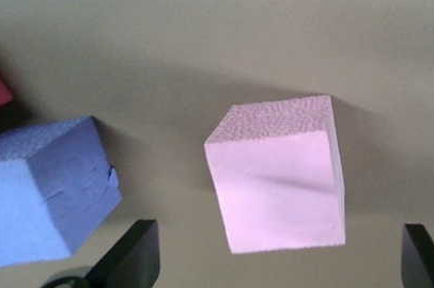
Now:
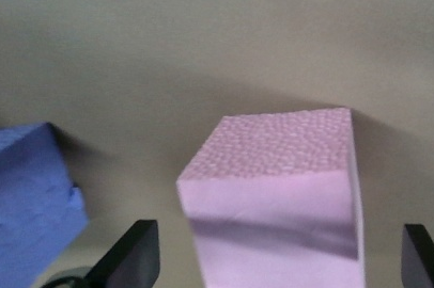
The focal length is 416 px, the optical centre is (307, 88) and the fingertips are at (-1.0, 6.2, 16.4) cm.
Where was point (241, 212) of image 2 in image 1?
[250, 166]
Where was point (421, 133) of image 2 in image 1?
[389, 115]
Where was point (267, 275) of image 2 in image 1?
[270, 215]
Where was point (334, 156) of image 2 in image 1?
[316, 123]
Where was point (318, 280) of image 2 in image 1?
[308, 217]
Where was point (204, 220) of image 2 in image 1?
[224, 173]
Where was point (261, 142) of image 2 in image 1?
[263, 119]
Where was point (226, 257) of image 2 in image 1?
[239, 202]
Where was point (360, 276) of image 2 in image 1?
[339, 213]
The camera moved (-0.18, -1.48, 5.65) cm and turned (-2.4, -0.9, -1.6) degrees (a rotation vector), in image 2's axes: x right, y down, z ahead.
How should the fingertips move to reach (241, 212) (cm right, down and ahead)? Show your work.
Same point in image 1: (250, 166)
Lens distortion: small
With the camera's turn undone = (250, 166) rotated by (2.4, 0.9, 1.6) degrees = (255, 146)
Parallax in y = 146 - 212 = -66 px
Pixels from centre = 146 - 88 = 58 px
Depth = (focal length * move down - pixels from centre * move ahead) / parallax = (416 * (-1.48) - 58 * 5.65) / (-66) = (-615.68 - 327.7) / (-66) = -943.38 / (-66) = 14.3 cm
Right of the camera = (x - centre x) * depth / focal length = (241 - 307) * 14.3 / 416 = -2.3 cm
Down from the camera = (y - centre y) * depth / focal length = (212 - 88) * 14.3 / 416 = 4.3 cm
Offset = (right, down, depth) - fingertips = (-2.3, 4.3, 14.3) - (-1.0, 6.2, 16.4) = (-1.3, -1.9, -2.1) cm
Is that point where the fingertips would close? no
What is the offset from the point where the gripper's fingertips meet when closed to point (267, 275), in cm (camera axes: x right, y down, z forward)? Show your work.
Same point in image 1: (270, 215)
Lens distortion: small
With the camera's turn undone = (270, 215) rotated by (2.4, 0.9, 1.6) degrees = (274, 195)
Parallax in y = 195 - 275 = -80 px
Pixels from centre = 195 - 88 = 107 px
Depth = (focal length * move down - pixels from centre * move ahead) / parallax = (416 * (-1.48) - 107 * 5.65) / (-80) = (-615.68 - 604.55) / (-80) = -1220.23 / (-80) = 15.3 cm
Right of the camera = (x - centre x) * depth / focal length = (267 - 307) * 15.3 / 416 = -1.5 cm
Down from the camera = (y - centre y) * depth / focal length = (275 - 88) * 15.3 / 416 = 6.9 cm
Offset = (right, down, depth) - fingertips = (-1.5, 6.9, 15.3) - (-1.0, 6.2, 16.4) = (-0.5, 0.7, -1.1) cm
Is that point where the fingertips would close? yes
